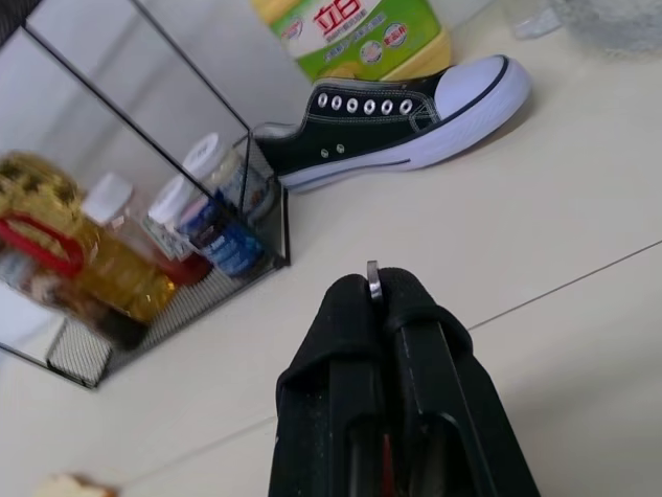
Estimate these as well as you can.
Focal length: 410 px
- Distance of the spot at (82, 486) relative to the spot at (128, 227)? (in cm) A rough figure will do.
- 24 cm
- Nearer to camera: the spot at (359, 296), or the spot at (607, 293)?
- The spot at (359, 296)
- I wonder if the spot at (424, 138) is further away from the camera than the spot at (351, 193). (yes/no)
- No
